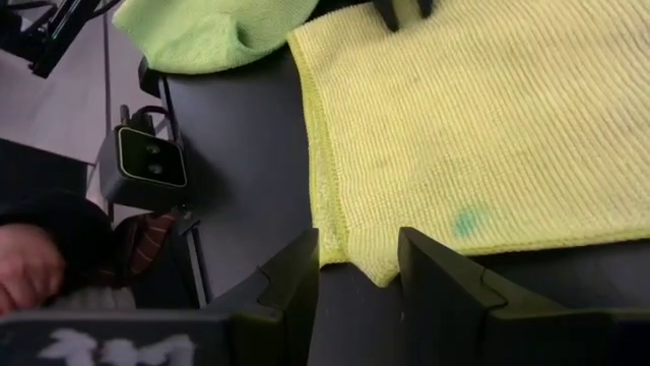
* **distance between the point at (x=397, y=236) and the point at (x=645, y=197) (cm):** 8
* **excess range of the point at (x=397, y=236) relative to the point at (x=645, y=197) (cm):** 4
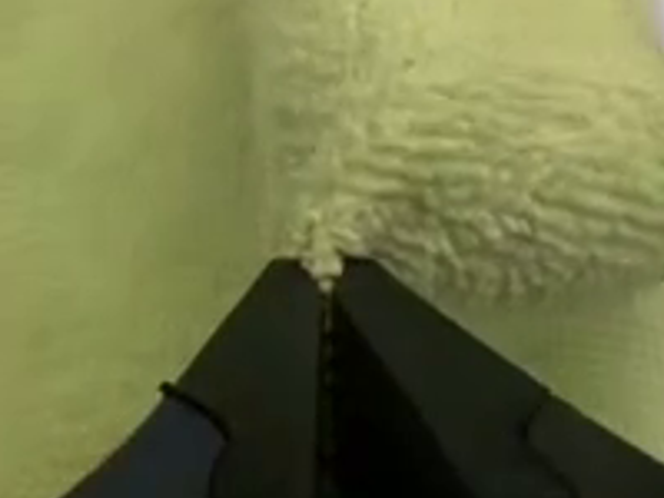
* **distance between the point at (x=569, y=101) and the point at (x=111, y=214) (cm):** 8
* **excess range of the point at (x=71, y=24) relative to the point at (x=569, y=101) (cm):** 6
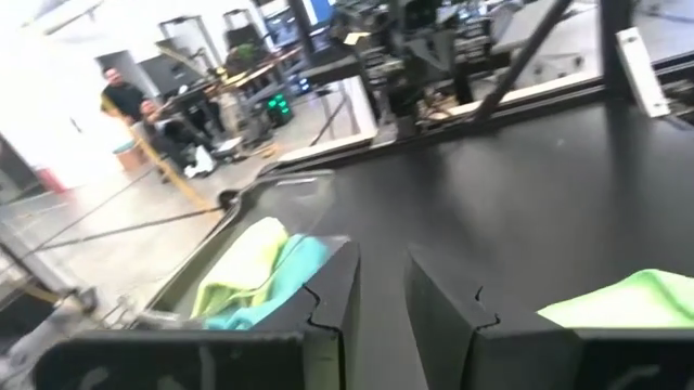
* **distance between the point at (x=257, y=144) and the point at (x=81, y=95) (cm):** 246
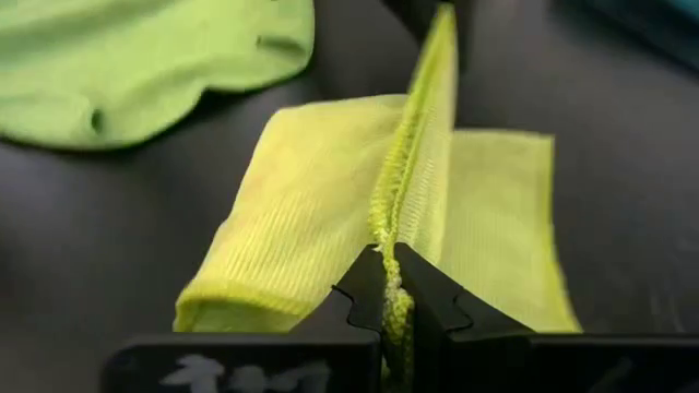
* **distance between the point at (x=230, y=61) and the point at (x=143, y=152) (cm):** 9
